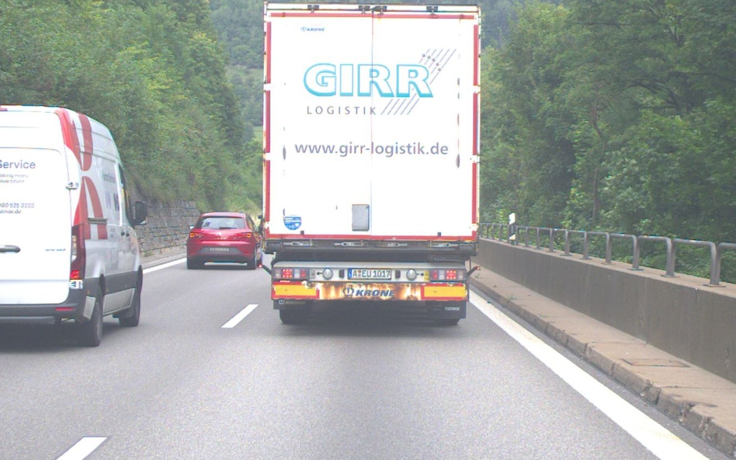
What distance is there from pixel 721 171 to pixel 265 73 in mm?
25432

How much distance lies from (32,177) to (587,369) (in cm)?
574

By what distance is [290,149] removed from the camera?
848 inches

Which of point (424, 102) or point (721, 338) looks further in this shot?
point (424, 102)

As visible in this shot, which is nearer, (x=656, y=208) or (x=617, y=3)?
(x=656, y=208)

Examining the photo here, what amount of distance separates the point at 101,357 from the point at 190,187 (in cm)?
4806

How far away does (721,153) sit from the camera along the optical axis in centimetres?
4524

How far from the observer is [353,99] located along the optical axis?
21.5 m

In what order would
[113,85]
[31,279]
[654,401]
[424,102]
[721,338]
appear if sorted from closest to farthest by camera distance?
[654,401] < [721,338] < [31,279] < [424,102] < [113,85]

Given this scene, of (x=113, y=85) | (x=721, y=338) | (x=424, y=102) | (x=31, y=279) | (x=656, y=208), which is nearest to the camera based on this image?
(x=721, y=338)

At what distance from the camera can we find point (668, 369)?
16.5 m

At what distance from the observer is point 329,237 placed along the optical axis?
21465 millimetres

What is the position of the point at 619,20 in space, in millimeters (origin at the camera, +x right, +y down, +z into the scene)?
(7340, -6062, 55114)

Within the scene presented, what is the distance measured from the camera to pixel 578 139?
251 ft

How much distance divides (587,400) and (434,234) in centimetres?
650

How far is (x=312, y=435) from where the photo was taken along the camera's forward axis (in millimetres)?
12699

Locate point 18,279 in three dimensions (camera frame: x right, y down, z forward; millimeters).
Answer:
(-3435, 488, 18573)

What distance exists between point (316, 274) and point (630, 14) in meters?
33.2

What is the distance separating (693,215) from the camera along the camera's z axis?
52.9 meters

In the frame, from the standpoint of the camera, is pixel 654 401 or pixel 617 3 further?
pixel 617 3

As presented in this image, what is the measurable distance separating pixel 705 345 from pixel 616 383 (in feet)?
3.48

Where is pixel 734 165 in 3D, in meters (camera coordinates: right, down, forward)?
(8.61, -1.49, 44.39)

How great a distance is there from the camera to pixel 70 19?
47.9 m
